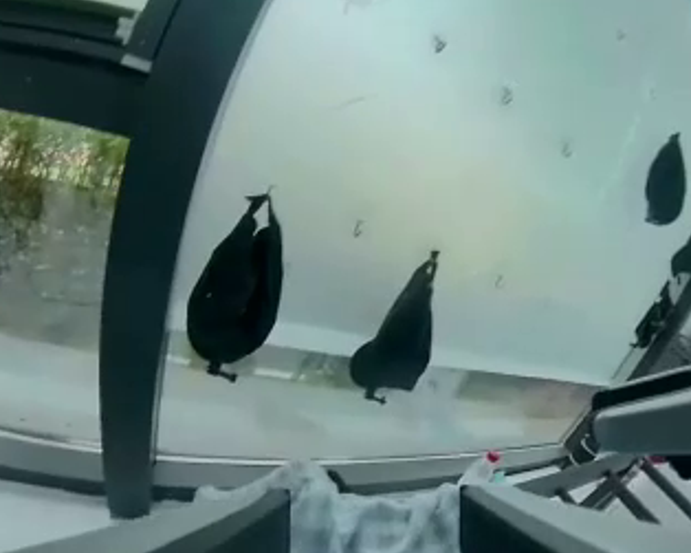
Query: Checking: how far is the spot at pixel (584, 327) from my camera right now, in millimetres? Reply in plain English.
Result: The distance between the lens and the spot at pixel (584, 327) is 864 mm.
Query: What distance is there between the spot at pixel (571, 340) and the spot at pixel (351, 380), in millimetres? Reply in plain English.
Result: From the spot at pixel (571, 340) to the spot at pixel (351, 380) it is 701 mm.
Query: Please compare the spot at pixel (73, 366) and the spot at pixel (133, 153) and say which is nearer to the camera. Reply in plain English.
Result: In the depth comparison of the spot at pixel (73, 366) and the spot at pixel (133, 153), the closer one is the spot at pixel (133, 153).
Query: Report the point-to-point distance between the spot at pixel (566, 124) and the spot at pixel (73, 366). Use millimetres. Reply in plain English.
Result: A string stretched from the spot at pixel (566, 124) to the spot at pixel (73, 366) would measure 1001 mm.
